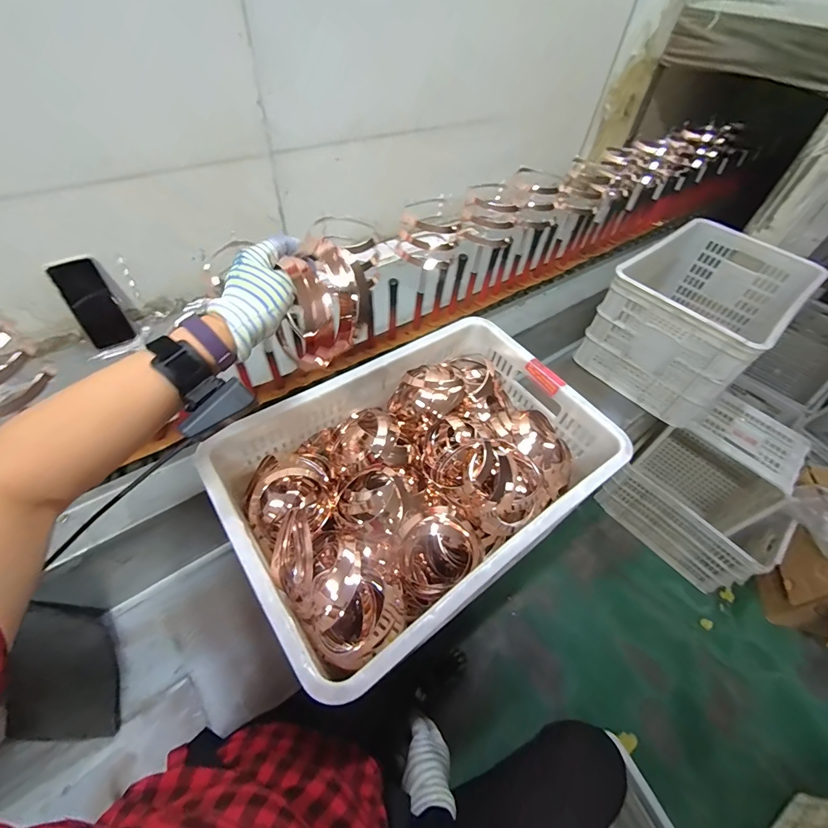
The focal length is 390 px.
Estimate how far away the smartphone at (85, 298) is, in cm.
78.5
